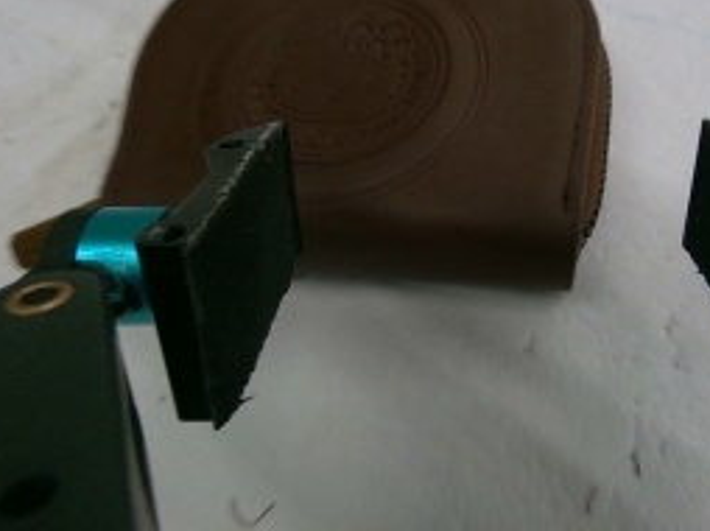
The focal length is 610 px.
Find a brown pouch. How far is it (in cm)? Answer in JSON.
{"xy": [412, 46], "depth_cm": 13.1}
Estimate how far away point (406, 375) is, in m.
0.123
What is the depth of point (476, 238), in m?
0.114
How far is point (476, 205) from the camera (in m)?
0.113
